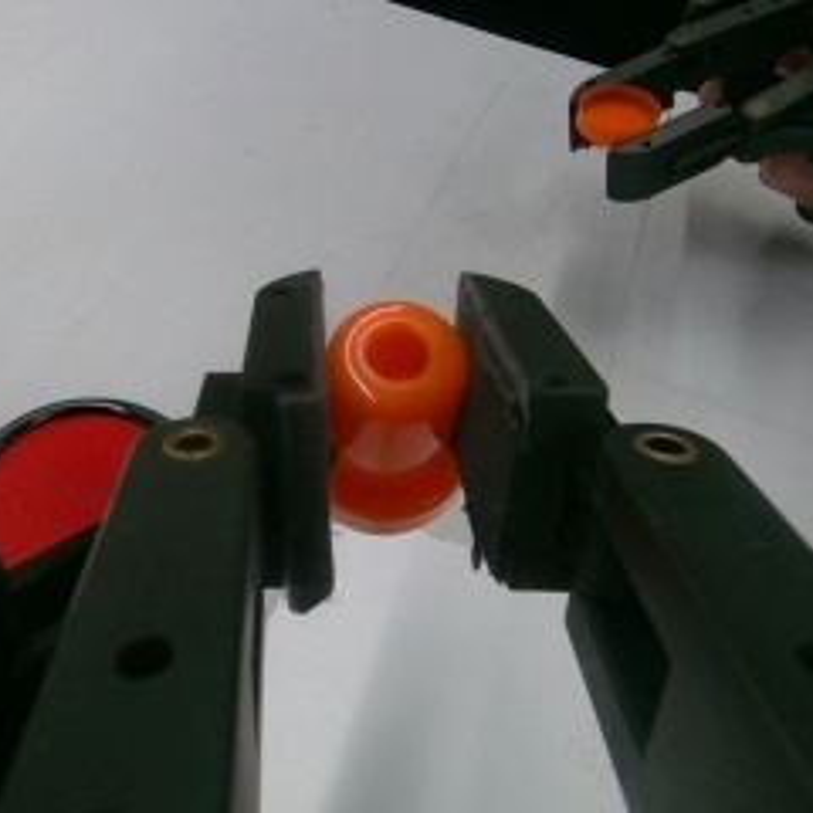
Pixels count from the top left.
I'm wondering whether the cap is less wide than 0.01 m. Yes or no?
No

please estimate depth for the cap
0.249 m

